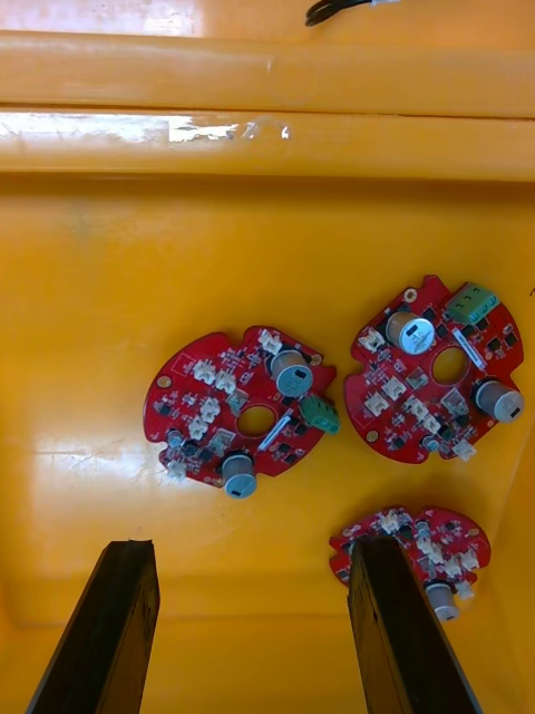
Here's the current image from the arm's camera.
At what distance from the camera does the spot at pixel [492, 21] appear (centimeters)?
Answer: 15.9 centimeters
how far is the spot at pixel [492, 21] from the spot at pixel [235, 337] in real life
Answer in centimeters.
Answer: 15.7 centimeters
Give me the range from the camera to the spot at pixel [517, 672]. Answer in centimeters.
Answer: 24.8 centimeters
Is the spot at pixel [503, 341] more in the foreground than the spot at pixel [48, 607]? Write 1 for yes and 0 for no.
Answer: 1
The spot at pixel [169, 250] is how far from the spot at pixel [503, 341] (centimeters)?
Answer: 15.9 centimeters
